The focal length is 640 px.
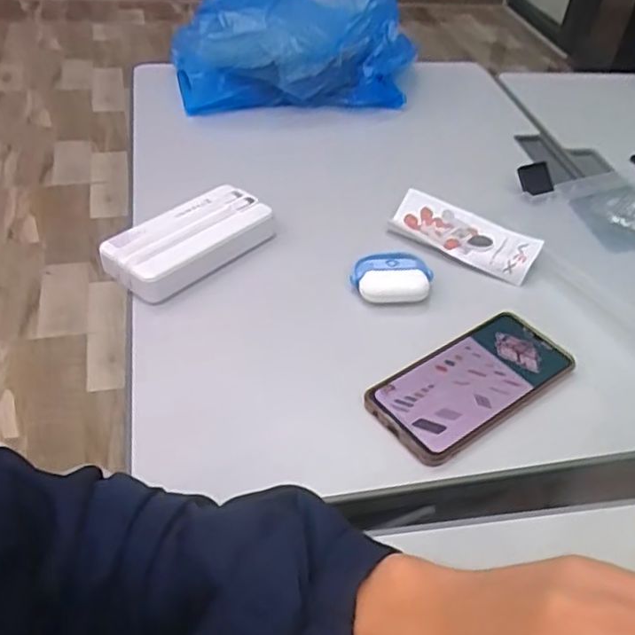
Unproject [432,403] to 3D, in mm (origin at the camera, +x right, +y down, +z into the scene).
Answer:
(82, 62, 449)

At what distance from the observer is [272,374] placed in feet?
1.78

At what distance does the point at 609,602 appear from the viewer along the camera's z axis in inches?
7.67

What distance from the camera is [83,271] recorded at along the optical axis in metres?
1.50

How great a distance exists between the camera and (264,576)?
0.878 feet

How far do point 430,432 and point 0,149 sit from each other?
68.02 inches

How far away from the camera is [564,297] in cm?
55.5

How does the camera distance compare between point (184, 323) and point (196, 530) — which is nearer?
point (196, 530)

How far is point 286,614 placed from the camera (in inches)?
10.12

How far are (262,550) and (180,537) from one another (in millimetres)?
49

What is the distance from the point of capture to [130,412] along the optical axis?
0.56 m

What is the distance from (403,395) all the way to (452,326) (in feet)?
0.37

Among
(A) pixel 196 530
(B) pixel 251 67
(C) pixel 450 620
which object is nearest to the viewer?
(C) pixel 450 620

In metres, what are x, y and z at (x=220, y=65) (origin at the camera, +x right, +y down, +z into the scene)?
(-0.107, -0.278, 0.735)

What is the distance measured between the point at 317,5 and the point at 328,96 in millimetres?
106

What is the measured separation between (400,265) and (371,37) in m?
0.35

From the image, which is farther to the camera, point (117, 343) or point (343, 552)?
point (117, 343)

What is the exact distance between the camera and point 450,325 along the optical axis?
54.3cm

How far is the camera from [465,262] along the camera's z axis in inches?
22.73

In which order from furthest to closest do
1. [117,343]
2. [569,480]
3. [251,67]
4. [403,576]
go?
1. [117,343]
2. [251,67]
3. [569,480]
4. [403,576]

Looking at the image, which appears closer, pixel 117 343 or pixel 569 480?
pixel 569 480

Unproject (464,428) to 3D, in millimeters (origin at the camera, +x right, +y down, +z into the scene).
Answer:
(102, 78, 435)

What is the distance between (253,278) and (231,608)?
12.75 inches
